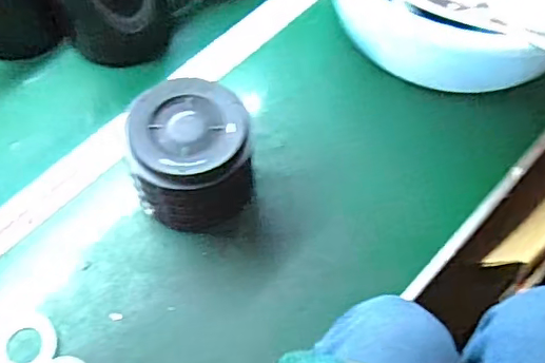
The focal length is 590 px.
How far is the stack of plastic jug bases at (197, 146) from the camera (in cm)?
58.7
